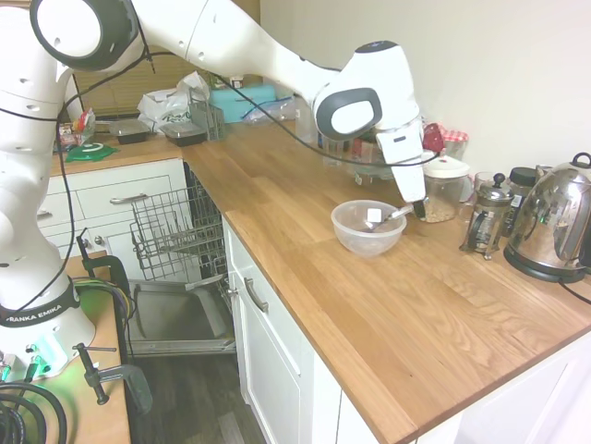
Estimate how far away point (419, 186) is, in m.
0.61
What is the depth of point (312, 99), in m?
0.65
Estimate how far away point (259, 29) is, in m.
0.55
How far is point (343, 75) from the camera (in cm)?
58.3
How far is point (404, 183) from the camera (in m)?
0.61
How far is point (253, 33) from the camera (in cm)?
53.6
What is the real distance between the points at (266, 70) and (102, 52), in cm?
27.0
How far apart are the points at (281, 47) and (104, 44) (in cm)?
29.1
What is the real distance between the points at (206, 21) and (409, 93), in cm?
33.0
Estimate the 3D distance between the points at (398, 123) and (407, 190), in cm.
11.4
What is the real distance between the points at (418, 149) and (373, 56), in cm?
16.1
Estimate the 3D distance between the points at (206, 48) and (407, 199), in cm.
40.3
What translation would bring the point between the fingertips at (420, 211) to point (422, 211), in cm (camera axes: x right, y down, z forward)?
0.0, 0.0, -1.2
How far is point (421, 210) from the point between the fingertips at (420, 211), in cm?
1.4
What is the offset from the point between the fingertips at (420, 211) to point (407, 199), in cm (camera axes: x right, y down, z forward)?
-6.7, -1.7, -12.9
